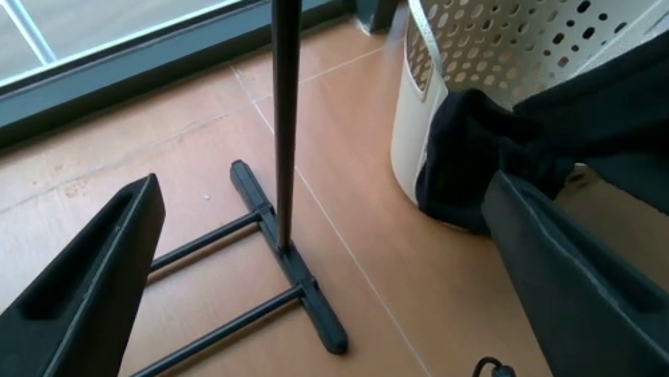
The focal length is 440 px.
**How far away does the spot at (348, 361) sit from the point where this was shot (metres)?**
~0.723m

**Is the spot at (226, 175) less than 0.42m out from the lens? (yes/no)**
No

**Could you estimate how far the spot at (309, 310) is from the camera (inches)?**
~29.1in

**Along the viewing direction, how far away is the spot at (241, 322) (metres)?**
~0.712m

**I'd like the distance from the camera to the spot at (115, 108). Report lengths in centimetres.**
~94.8cm

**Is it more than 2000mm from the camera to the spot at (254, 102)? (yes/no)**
No

